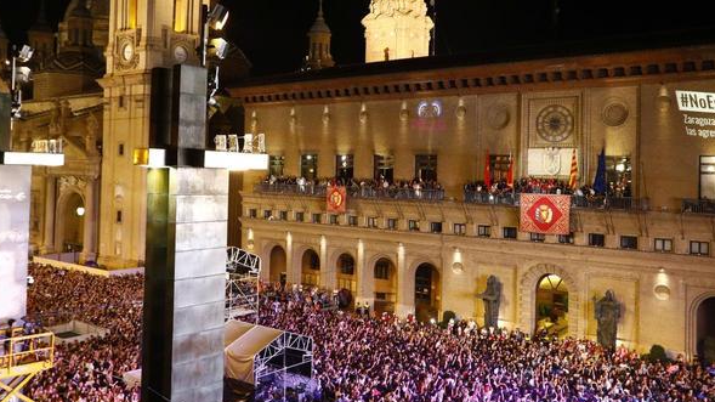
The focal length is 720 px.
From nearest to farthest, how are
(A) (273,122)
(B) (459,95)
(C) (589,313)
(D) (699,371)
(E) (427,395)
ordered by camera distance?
(E) (427,395), (D) (699,371), (C) (589,313), (B) (459,95), (A) (273,122)

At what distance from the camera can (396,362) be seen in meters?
25.2

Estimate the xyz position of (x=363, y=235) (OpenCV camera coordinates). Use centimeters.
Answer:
(35, 188, 4154)

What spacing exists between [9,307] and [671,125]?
2793cm

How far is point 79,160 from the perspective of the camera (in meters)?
56.6

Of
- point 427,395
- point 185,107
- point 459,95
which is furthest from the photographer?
point 459,95

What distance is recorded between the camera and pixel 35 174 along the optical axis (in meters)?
61.4

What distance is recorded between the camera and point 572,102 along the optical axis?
35.2m

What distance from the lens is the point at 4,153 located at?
14.6m

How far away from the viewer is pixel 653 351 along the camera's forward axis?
101 ft

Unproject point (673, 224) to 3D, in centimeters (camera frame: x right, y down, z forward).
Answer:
(1345, 94, 3084)

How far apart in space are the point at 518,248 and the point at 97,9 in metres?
60.4

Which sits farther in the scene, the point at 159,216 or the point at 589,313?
the point at 589,313

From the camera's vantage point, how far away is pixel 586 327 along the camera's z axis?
33291 millimetres

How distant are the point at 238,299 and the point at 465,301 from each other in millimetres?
12032

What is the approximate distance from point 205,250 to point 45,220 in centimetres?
5624

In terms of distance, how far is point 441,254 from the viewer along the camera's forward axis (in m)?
38.3

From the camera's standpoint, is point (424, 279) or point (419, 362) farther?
point (424, 279)

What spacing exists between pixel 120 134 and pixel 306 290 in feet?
66.3

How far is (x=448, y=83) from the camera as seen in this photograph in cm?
3941

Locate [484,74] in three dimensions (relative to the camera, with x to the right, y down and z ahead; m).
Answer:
(6.74, -6.71, 37.70)

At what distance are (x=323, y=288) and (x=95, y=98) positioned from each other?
3320cm

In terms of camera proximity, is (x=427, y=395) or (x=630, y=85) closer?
(x=427, y=395)
